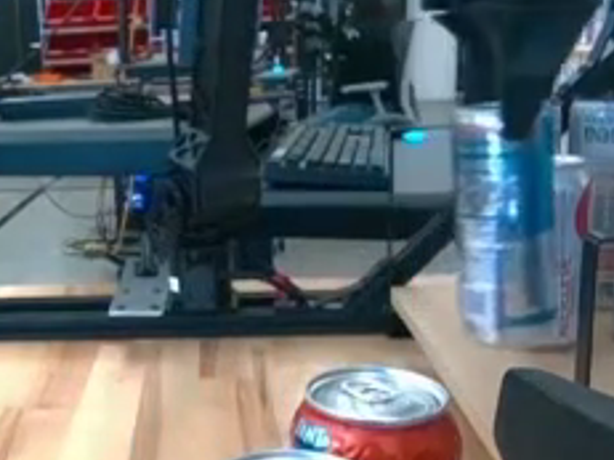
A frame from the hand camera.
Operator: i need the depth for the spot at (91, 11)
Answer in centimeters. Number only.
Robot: 433.9
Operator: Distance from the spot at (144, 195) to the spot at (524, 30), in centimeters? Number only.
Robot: 39.2
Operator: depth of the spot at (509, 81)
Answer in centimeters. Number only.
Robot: 47.9
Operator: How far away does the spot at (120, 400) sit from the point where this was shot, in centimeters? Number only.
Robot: 62.9
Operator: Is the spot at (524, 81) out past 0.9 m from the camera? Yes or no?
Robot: no
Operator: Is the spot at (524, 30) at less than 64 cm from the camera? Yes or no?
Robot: yes
